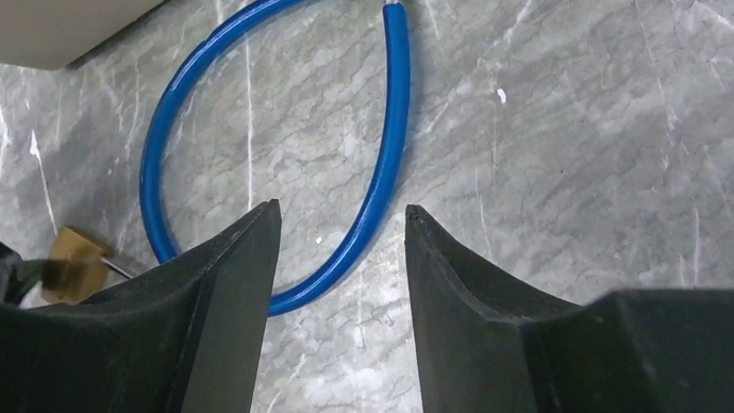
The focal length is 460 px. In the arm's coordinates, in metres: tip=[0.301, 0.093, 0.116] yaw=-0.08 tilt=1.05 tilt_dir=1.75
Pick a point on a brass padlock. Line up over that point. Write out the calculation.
Brass padlock: at (74, 275)
Spot straight below the gripper: (430, 214)
Offset right in the picture: about -0.254 m
Offset up in the picture: about -0.042 m
Picture right, in the arm's axes = (cos(yaw), sin(yaw)) = (cos(-0.08), sin(-0.08)) = (0.997, -0.080)
Picture up, in the arm's axes = (-sin(yaw), cos(yaw)) = (0.080, 0.997)
Move = offset right * picture right + offset up * picture up = -0.254 * (0.997, -0.080) + (-0.042) * (0.080, 0.997) = (-0.257, -0.022) m
Goal = tip + move = (0.301, 0.093) + (-0.257, -0.022) = (0.044, 0.071) m
Distance to move = sqrt((-0.257)^2 + (-0.022)^2) = 0.258 m
Already lined up (within 0.02 m)? 0.258 >= 0.02, so no
